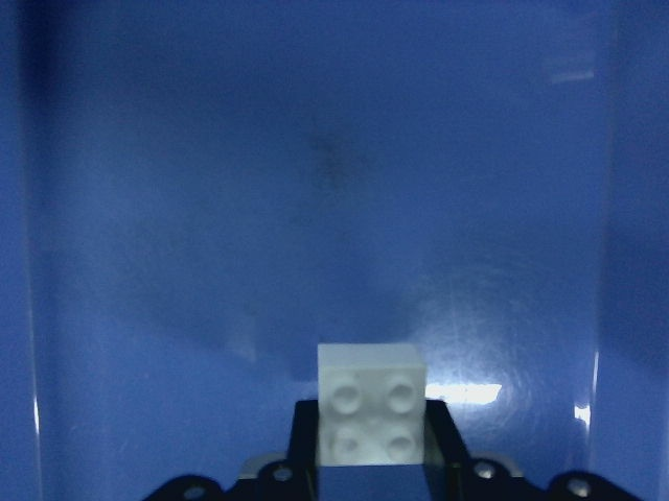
Let me know the depth of the block. I need it in metres. Return JSON.
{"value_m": 0.144}

by how far is the block above or below the gripper axis in the wrist cam image
I need it in metres. Return JSON. Count up as positive.
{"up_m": 0.020}

